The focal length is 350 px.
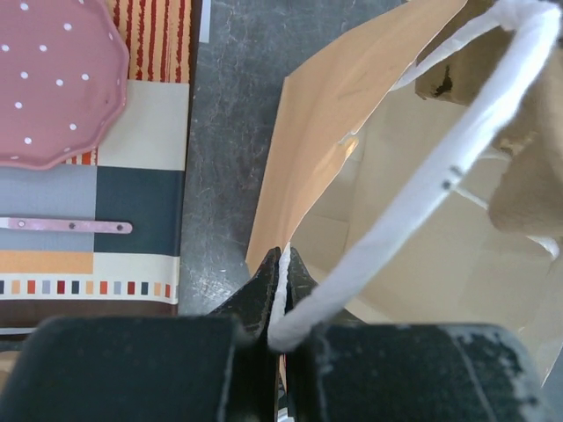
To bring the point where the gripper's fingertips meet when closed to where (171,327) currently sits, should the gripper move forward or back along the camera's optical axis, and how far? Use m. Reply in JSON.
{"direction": "back", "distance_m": 0.116}

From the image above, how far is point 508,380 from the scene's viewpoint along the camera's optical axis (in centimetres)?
3.0

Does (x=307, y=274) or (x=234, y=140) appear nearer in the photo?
(x=307, y=274)

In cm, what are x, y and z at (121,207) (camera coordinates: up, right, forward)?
(0.5, -17.5, 36.5)

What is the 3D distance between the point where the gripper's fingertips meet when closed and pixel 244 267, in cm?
25.3

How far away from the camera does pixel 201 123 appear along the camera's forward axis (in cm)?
37.7

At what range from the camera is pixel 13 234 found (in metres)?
0.349

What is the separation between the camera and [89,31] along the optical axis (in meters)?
0.341

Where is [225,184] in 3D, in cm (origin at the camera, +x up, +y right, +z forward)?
(3.1, -6.8, 38.5)

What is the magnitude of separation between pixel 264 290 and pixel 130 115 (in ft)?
1.093

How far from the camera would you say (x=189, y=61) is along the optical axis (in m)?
0.365

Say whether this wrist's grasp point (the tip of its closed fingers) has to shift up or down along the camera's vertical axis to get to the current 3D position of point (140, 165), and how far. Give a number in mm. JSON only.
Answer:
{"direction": "up", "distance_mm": 68}

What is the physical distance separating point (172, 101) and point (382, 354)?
1.254 ft

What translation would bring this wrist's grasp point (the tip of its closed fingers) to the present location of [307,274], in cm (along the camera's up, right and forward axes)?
(-0.2, 0.8, -3.8)

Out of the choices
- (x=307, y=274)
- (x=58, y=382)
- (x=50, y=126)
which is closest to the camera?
(x=58, y=382)

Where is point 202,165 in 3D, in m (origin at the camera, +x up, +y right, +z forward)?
(0.051, -0.092, 0.379)

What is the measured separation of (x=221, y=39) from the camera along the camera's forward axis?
375mm

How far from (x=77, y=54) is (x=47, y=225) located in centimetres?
17.5

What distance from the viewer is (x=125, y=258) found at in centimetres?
36.9

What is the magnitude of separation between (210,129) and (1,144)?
0.203m

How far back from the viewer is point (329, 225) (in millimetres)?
365

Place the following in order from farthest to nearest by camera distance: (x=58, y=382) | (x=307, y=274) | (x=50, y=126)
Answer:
(x=50, y=126) → (x=307, y=274) → (x=58, y=382)

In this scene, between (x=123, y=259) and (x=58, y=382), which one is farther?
(x=123, y=259)

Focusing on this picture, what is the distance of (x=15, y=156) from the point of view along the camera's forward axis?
33.5cm

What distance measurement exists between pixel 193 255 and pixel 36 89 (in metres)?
0.227

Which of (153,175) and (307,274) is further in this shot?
(153,175)

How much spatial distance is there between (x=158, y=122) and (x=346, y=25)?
0.241 m
